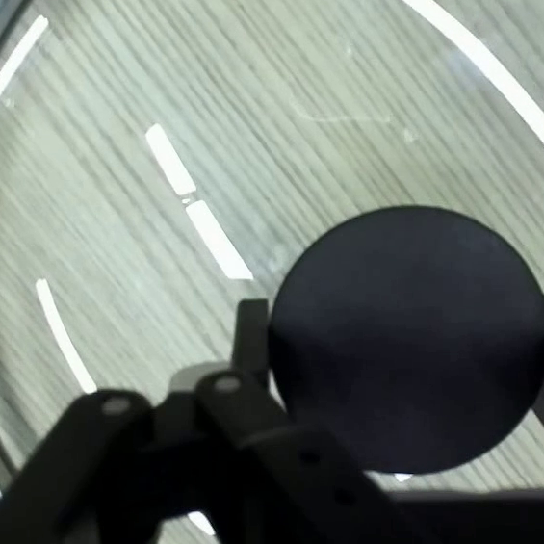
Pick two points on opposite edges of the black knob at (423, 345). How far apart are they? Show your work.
True span: about 5.7 cm
Endpoints: (303, 255), (521, 419)
Apparent span = sqrt((521 - 303)^2 + (419 - 255)^2) = 273 px
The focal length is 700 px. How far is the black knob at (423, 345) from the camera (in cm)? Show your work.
Depth = focal length * true span / apparent span = 700 * 5.7 / 273 = 14.6 cm
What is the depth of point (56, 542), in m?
0.087
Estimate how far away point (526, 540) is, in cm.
8.6
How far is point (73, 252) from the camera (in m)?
0.229
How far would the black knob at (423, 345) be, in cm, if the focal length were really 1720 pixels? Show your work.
Depth = focal length * true span / apparent span = 1720 * 5.7 / 273 = 35.9 cm
